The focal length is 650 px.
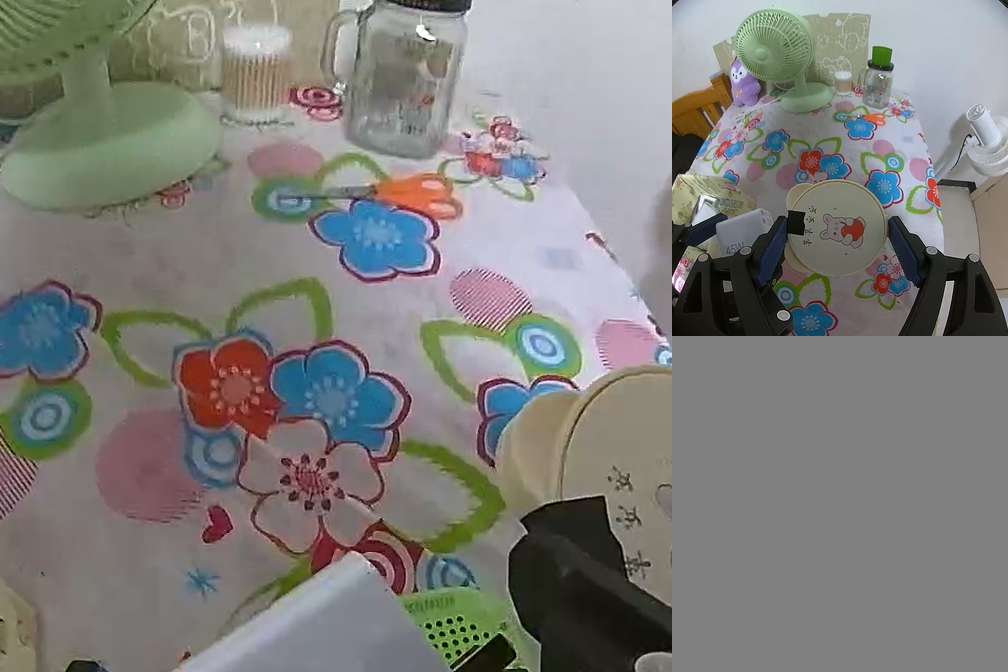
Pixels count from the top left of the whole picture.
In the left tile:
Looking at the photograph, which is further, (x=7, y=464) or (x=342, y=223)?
(x=342, y=223)

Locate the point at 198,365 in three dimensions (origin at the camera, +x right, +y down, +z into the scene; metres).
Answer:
(-0.072, 0.015, 0.336)

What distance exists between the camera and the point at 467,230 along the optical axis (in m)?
0.439

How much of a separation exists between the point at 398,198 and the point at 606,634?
0.398 meters

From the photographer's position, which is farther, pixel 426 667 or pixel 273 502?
pixel 273 502

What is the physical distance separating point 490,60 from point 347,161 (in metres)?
0.235

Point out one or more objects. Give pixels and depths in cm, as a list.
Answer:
- floral counter (117, 357): 33.4 cm

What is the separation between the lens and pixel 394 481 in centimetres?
29.9

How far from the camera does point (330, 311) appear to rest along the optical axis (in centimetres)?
37.1

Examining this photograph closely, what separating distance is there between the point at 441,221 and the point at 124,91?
11.10 inches

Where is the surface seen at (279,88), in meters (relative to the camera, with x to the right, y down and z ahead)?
(-0.042, -0.206, 0.505)

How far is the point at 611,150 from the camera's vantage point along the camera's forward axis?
69.8 cm

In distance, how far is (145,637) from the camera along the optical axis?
236 mm

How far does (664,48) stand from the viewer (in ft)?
1.963

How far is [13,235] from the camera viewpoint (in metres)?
0.405

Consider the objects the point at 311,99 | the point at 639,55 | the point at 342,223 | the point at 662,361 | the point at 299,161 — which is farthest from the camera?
the point at 639,55

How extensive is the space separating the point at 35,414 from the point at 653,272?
845mm

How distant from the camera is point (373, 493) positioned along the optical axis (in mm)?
293
